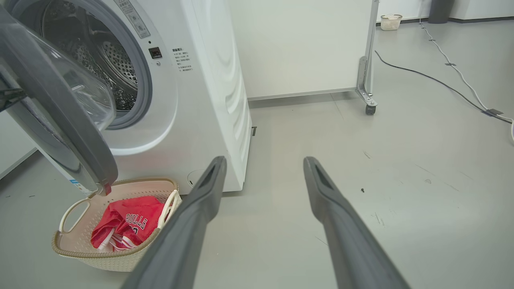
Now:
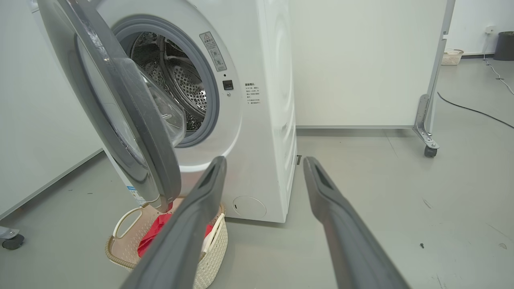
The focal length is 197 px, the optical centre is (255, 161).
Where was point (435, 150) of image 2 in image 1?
[374, 107]
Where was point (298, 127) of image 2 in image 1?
[250, 99]
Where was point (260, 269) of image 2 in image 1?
[221, 237]
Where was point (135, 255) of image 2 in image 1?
[90, 246]
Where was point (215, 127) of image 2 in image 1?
[152, 102]
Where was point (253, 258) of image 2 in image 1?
[214, 228]
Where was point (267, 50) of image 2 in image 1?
[191, 11]
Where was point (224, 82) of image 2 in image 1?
[150, 49]
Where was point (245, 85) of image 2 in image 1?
[173, 51]
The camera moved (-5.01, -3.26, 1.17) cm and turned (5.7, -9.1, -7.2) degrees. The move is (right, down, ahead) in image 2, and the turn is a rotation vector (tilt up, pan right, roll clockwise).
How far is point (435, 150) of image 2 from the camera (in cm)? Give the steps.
Match in image 1: (374, 107)
Lens distortion: too large to triangulate
Depth ~ 77.3 cm
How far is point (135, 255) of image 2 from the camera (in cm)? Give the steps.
Match in image 1: (90, 246)
Lens distortion: too large to triangulate
Depth ~ 54.0 cm
